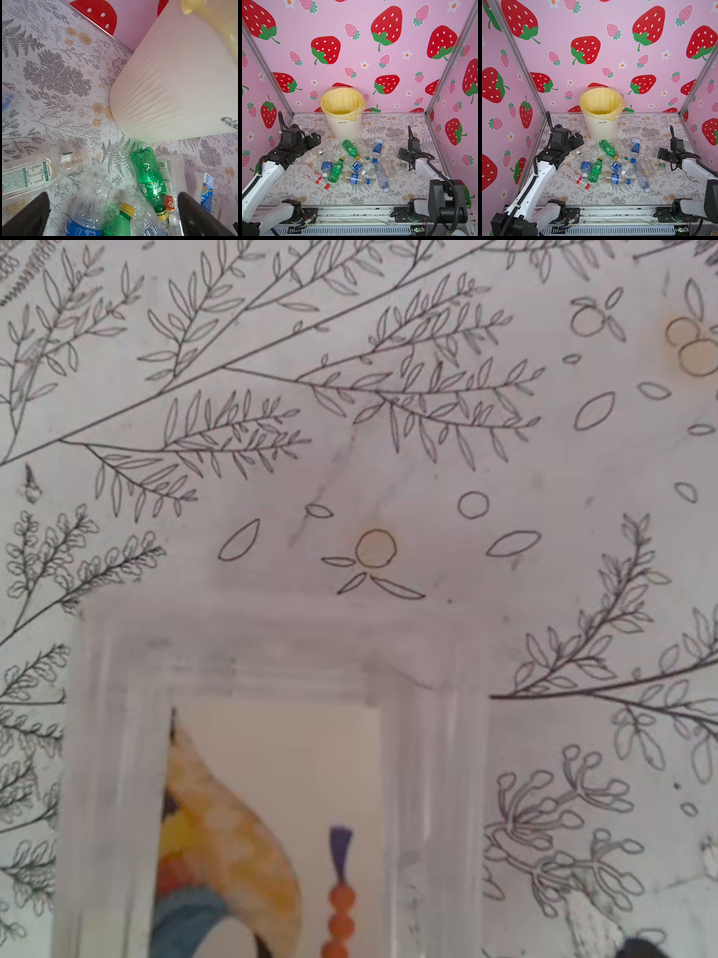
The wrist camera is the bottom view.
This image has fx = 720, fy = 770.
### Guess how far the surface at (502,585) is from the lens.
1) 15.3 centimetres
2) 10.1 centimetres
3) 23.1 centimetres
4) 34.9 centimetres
1

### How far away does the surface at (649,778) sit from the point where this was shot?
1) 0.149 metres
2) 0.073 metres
1

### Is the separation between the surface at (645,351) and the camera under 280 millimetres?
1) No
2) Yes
2

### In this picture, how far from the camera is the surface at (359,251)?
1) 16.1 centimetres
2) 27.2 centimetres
1

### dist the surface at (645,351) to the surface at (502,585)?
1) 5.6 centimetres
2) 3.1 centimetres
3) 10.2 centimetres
1

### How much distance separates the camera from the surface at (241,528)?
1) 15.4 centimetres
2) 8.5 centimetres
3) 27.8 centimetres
1

